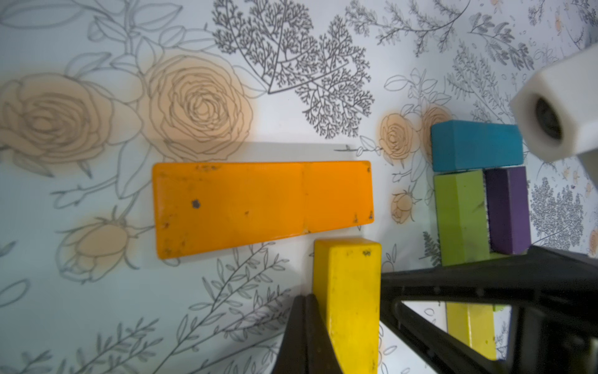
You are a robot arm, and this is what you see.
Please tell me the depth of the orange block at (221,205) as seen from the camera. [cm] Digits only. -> 7.2
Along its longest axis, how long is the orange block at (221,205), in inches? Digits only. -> 3.4
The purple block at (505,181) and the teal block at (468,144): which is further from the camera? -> purple block
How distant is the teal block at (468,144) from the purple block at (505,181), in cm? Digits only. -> 5.6
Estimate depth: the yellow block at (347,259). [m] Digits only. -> 0.089
